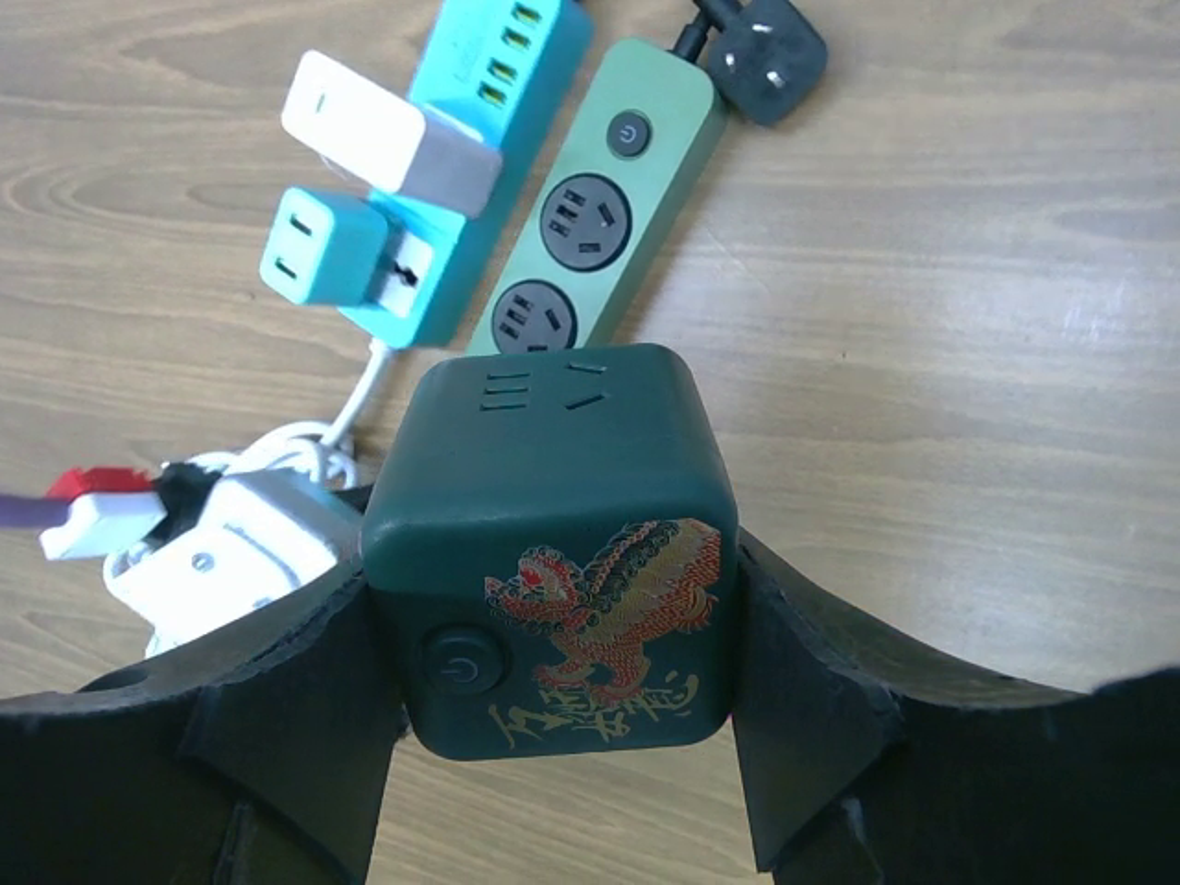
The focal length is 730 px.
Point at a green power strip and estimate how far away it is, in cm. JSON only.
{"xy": [649, 124], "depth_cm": 26.4}
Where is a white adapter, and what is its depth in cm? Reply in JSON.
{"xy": [402, 148], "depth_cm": 23.8}
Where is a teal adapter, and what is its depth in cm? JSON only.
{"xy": [391, 259], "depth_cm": 31.1}
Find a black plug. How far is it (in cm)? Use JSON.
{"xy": [767, 56], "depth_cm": 25.1}
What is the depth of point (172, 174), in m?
0.393
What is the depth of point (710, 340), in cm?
29.6
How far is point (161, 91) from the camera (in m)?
0.388
